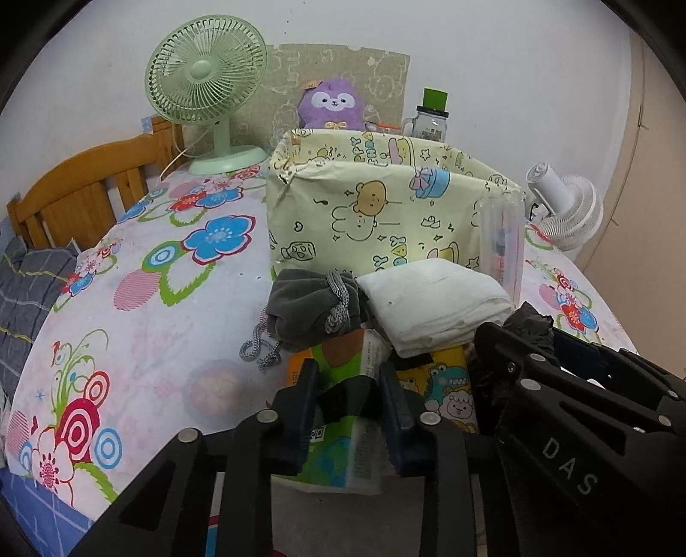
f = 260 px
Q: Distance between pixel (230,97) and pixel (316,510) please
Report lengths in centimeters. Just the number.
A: 52.1
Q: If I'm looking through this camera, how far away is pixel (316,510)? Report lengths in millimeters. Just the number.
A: 97
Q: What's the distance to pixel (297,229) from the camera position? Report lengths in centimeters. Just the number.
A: 16.0
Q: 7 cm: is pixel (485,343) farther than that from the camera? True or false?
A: True.
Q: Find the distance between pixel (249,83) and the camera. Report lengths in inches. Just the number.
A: 12.2
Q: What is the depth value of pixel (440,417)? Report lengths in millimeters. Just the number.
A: 74
